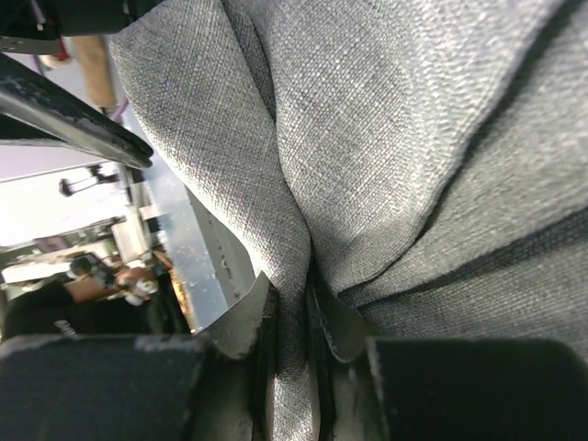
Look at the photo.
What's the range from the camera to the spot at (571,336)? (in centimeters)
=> Roughly 7 centimeters
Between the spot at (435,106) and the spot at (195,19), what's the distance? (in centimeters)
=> Roughly 7 centimeters
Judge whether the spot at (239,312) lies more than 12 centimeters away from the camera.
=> Nope
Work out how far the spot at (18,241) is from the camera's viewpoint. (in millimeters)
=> Roughly 2576 millimeters
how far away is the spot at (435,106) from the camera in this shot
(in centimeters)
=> Roughly 7 centimeters
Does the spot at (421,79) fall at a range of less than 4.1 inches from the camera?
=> Yep
